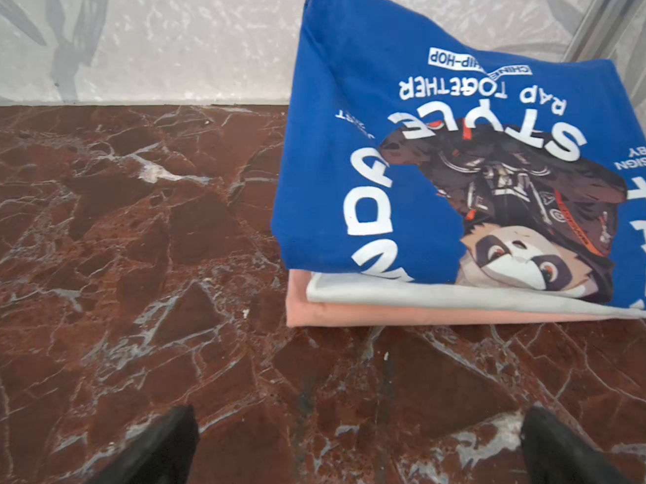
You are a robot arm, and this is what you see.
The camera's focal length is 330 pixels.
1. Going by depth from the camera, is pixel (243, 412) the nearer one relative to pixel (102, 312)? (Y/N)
Y.
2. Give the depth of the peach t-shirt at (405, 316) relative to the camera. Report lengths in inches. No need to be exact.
9
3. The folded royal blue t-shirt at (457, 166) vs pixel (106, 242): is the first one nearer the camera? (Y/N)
Y.
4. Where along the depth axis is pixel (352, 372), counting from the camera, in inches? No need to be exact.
9
